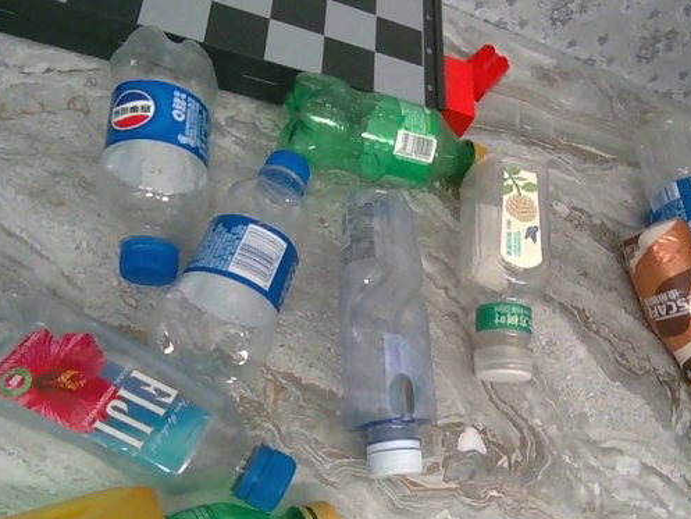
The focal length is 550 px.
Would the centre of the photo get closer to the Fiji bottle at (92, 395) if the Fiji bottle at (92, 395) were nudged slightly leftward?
No
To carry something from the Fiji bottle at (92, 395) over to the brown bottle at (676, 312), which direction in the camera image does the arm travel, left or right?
Right
